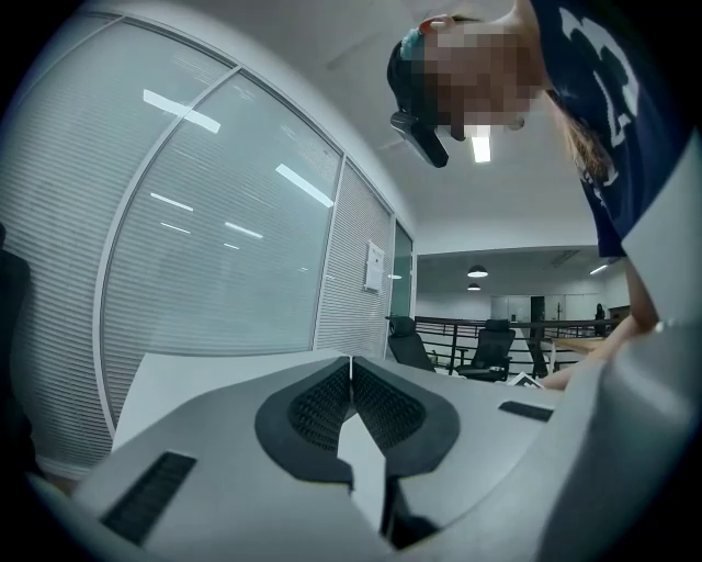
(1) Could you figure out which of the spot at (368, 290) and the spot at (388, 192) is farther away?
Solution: The spot at (388, 192) is farther.
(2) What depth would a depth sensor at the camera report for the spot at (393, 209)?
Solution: 2.15 m from the camera.
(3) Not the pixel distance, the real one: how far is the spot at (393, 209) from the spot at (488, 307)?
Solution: Best guess: 5.42 m.
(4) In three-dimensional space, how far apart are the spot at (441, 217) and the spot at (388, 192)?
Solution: About 1.55 m.
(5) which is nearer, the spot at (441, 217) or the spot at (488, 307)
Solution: The spot at (441, 217), it seems.
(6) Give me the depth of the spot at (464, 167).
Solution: Estimated at 2.38 m.
